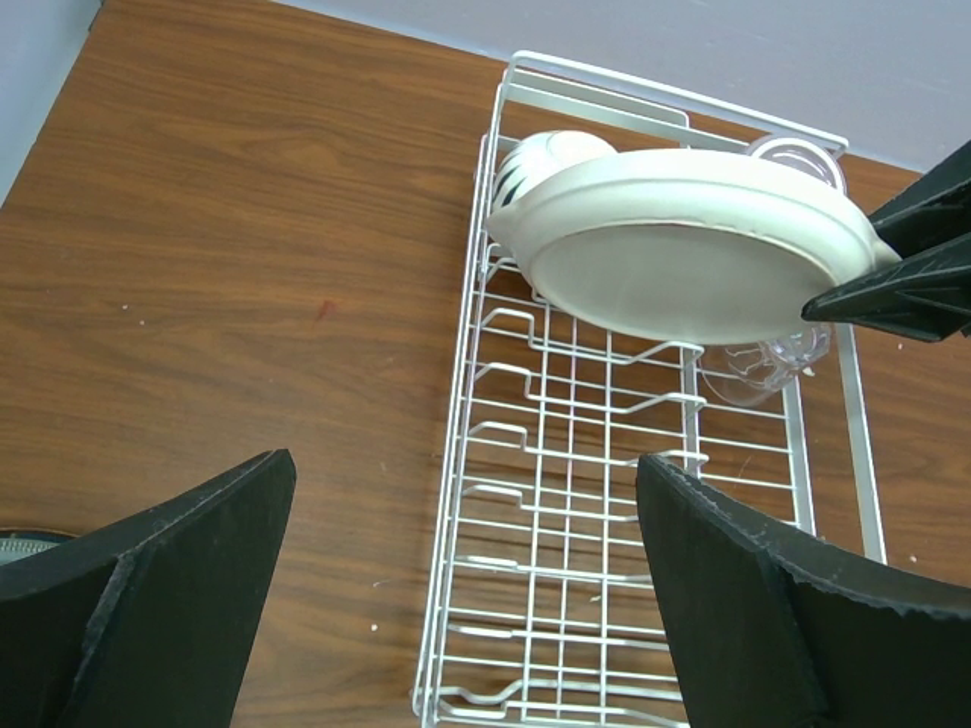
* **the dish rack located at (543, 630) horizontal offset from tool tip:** 4.1 cm right
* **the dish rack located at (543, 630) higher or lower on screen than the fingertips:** lower
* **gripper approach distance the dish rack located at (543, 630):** 5.1 cm
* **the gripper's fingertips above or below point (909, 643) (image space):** above
